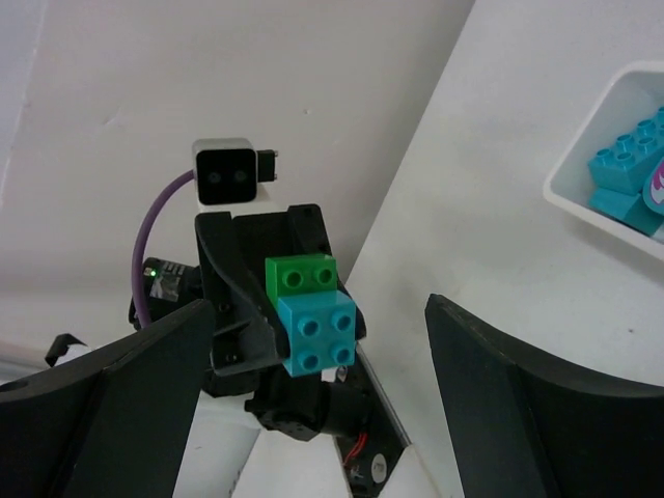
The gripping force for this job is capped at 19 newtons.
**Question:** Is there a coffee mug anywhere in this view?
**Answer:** No, there is no coffee mug in view.

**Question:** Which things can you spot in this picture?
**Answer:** I can see a robot arm with a black gripper, green and cyan toy bricks, a white bin with cyan pieces in it, a purple cable and a white table.

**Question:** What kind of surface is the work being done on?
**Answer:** It is a plain white tabletop.

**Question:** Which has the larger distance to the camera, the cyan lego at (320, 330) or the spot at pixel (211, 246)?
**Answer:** The spot at pixel (211, 246) is the more distant one.

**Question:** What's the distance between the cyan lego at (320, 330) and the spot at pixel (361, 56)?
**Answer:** ~60.8 centimetres

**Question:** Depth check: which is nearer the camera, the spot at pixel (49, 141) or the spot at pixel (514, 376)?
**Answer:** The spot at pixel (514, 376) is the nearer one.

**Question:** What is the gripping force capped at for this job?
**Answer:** 19 newtons

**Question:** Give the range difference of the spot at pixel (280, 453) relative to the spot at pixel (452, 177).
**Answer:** The gap is 23.4 centimetres.

